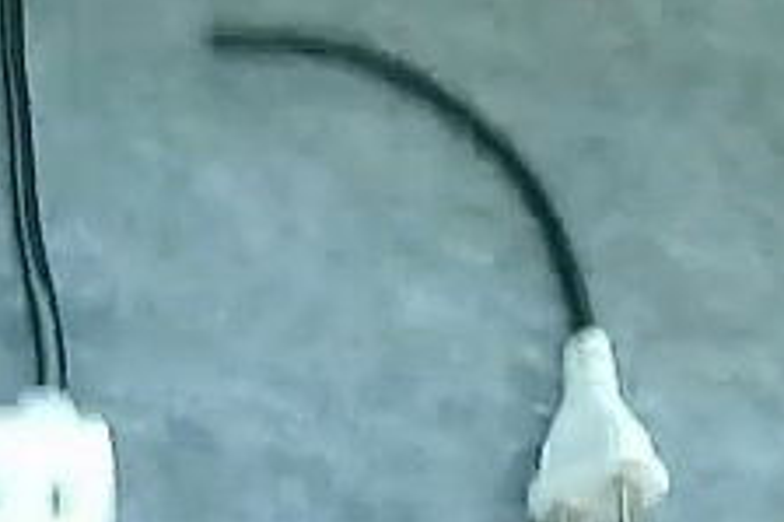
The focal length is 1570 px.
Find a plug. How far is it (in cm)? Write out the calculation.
Position in the image: (596, 478)
Opposite edges: (538, 469), (640, 425)
Size in pixels = √((640 − 538)² + (469 − 425)²) = 111 px
Physical size ≈ 2.0 cm
Distance from the camera = focal length × physical size ÷ size in pixels = 1570 × 2.0 ÷ 111 = 28.3 cm
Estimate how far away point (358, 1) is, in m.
0.36
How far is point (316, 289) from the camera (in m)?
0.32
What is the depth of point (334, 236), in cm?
32.5
